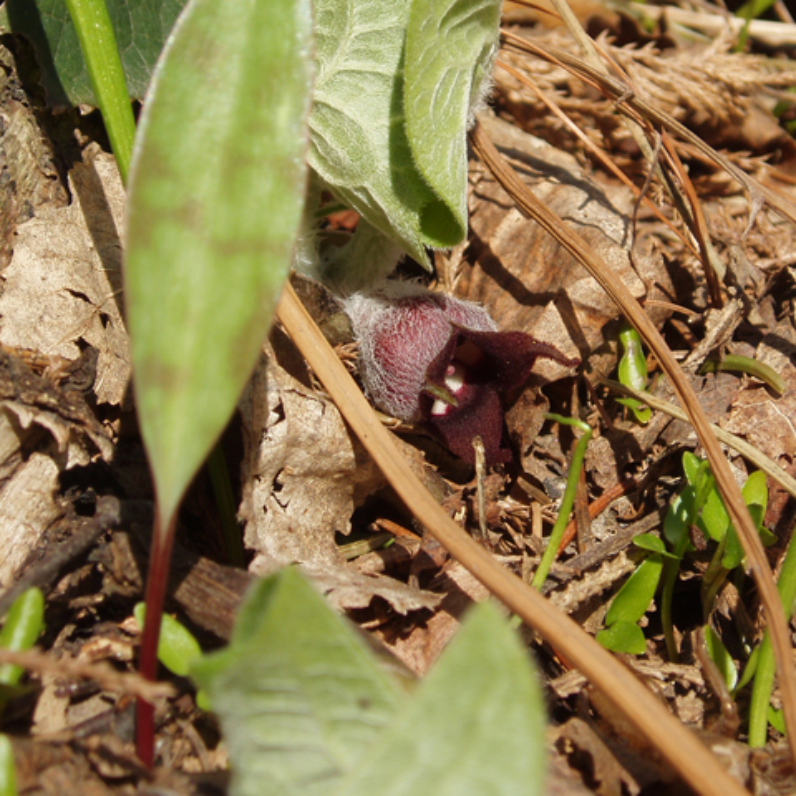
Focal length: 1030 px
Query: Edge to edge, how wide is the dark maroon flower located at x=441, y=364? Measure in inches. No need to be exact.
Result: approximately 1 in
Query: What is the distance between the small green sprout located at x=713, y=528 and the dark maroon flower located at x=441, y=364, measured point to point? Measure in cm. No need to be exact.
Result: approximately 4 cm
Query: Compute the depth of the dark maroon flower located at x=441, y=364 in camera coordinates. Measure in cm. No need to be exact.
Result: approximately 14 cm
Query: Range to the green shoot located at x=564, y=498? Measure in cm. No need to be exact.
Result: approximately 13 cm
